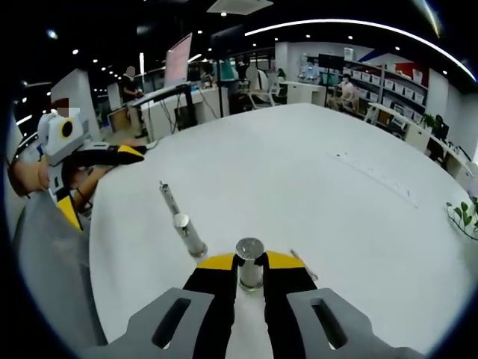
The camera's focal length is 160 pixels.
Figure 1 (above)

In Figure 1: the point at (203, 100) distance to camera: 1789 mm
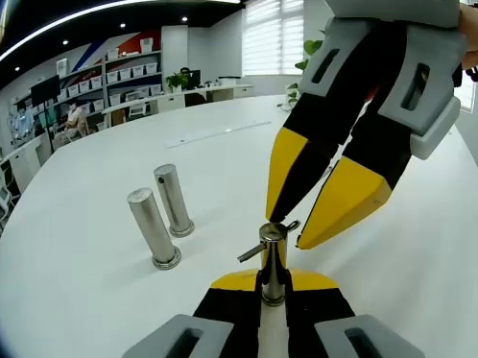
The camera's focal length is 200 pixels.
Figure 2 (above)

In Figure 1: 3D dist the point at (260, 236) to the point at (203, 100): 2030 mm
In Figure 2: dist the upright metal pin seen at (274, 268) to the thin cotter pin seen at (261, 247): 16 mm
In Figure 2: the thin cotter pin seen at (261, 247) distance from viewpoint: 94 mm
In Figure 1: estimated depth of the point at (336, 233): 191 mm
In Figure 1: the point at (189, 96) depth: 721 mm
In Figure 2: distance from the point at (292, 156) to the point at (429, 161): 412 mm
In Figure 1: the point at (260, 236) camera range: 201 mm
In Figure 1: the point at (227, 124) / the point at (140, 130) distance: 3321 mm
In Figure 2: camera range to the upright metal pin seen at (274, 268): 98 mm
